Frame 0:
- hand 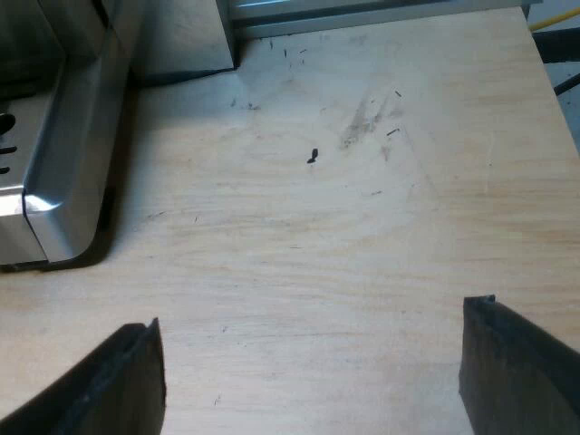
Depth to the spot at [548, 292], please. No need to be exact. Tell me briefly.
I'd say 290 millimetres.
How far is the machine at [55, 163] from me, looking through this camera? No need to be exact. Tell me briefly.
318 millimetres or so.
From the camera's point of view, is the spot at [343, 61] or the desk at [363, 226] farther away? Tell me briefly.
That would be the spot at [343, 61].
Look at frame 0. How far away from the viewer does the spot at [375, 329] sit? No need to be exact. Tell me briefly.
Close to 291 millimetres.
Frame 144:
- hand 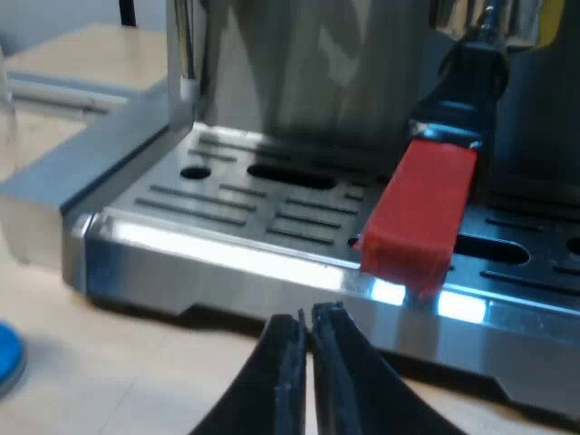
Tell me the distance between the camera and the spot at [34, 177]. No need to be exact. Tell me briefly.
The depth is 344 millimetres.
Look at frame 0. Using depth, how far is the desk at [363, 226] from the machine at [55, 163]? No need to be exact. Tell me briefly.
Close to 181 millimetres.
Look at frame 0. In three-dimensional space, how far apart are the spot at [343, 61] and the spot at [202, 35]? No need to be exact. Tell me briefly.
~105 millimetres
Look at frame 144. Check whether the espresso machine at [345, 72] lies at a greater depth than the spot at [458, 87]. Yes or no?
Yes
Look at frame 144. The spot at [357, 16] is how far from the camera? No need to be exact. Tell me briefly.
Maybe 323 millimetres.
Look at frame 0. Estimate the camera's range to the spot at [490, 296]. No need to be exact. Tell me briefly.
It's 292 millimetres away.
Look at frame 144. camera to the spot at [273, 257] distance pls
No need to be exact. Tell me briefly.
Depth: 277 millimetres.
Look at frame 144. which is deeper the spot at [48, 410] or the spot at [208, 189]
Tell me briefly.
My answer is the spot at [208, 189].
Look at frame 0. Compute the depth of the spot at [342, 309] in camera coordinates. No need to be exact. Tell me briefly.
301 millimetres or so.
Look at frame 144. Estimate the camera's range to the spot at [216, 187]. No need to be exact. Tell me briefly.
Close to 327 millimetres.
